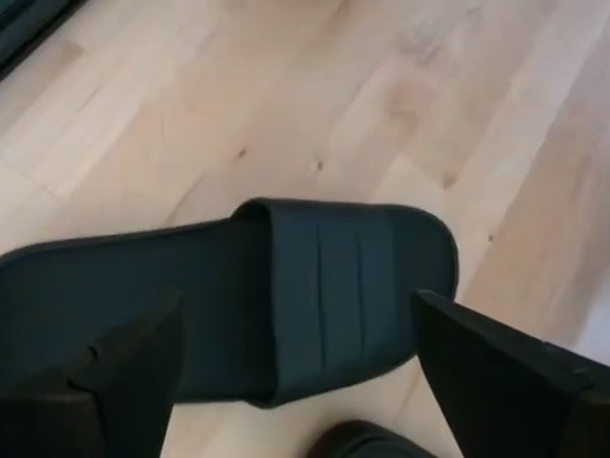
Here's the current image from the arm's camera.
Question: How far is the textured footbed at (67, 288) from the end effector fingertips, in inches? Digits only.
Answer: 4.7

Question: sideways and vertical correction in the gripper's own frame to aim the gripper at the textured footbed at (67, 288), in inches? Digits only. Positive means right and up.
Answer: [-3.8, -1.1]

